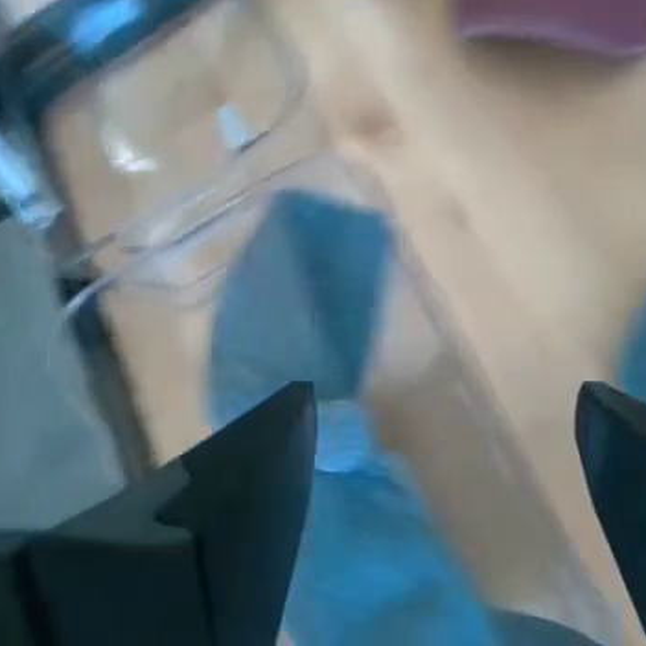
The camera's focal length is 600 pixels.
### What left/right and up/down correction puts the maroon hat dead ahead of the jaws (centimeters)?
10.4 right / 9.5 up

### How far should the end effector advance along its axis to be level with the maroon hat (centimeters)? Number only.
27.6

